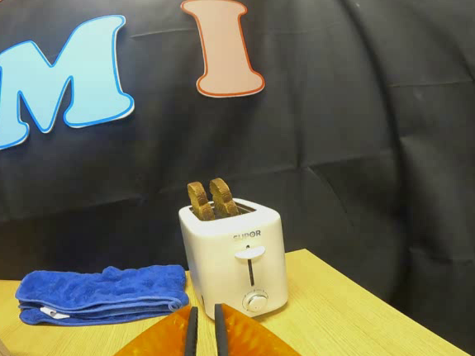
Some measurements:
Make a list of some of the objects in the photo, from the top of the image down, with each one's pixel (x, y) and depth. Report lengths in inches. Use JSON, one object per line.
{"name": "white toaster", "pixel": [238, 262], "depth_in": 12.1}
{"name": "blue towel", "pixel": [113, 295], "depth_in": 15.3}

